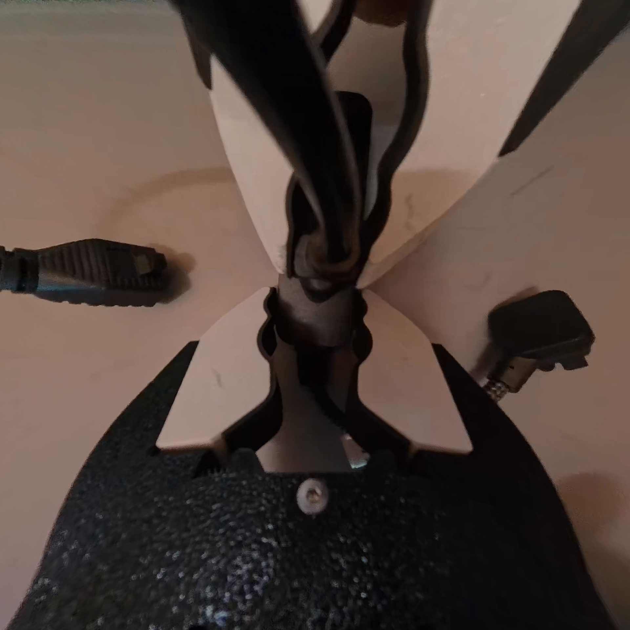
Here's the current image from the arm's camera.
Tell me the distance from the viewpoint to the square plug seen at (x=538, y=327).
Looks like 12.9 cm.
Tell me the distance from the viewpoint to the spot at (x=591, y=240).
Looks like 15.6 cm.
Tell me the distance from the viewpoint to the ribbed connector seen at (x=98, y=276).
Looks like 11.6 cm.
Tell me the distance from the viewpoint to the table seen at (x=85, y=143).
Looks like 15.0 cm.
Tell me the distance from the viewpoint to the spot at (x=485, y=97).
Looks like 5.8 cm.
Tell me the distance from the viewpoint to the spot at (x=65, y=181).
Looks like 15.0 cm.
